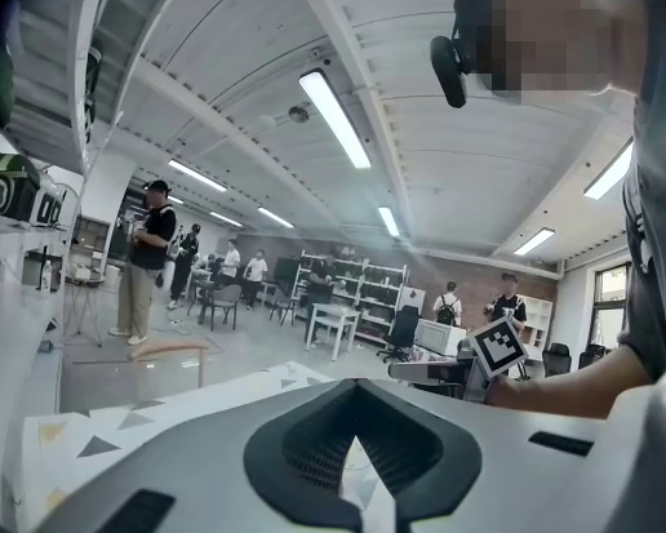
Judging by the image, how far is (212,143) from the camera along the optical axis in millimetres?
2636

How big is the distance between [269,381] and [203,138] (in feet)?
11.782

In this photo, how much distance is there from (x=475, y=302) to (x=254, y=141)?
505.9cm

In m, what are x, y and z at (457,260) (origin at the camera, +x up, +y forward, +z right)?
(0.174, 3.834, 2.781)

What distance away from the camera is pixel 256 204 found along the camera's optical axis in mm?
4767

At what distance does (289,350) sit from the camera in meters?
2.796

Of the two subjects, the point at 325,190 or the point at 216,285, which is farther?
the point at 325,190

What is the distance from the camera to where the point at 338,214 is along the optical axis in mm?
4714

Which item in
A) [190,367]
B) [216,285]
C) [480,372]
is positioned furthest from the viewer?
[216,285]

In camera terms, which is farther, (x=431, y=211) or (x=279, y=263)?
(x=279, y=263)

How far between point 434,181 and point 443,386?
2.908m

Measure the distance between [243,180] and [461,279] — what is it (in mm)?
5173

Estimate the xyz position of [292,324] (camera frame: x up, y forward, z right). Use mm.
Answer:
(-1328, 4313, -948)

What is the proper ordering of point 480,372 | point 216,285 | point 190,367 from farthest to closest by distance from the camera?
1. point 216,285
2. point 190,367
3. point 480,372

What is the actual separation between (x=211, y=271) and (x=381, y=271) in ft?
13.877

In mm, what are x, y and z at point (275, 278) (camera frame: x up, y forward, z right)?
(-310, 5237, -1577)

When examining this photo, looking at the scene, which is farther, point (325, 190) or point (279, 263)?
point (279, 263)

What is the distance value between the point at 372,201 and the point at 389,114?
2.027 metres

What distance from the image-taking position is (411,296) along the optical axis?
408.0cm

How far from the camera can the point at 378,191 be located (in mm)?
3207

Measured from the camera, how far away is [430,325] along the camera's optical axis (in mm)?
1714

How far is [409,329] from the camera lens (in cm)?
351.7

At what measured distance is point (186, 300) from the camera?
12.000 feet
